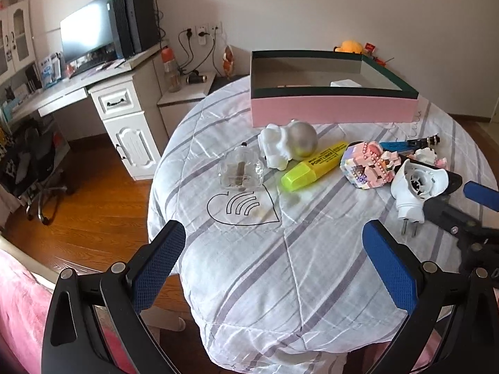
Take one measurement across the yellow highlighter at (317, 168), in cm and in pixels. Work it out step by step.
Real span: about 2.5 cm
Edges: (310, 156), (322, 176)
Span in the image = sqrt((322 - 310)^2 + (176 - 156)^2) = 23 px
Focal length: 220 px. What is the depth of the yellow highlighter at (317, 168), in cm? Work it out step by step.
Depth = focal length * real span / span in the image = 220 * 2.5 / 23 = 23.9 cm
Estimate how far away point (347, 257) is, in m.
0.157
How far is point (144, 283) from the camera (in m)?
0.061
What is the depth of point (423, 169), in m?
0.179
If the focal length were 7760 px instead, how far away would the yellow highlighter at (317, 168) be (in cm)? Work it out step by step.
Depth = focal length * real span / span in the image = 7760 * 2.5 / 23 = 843.5 cm
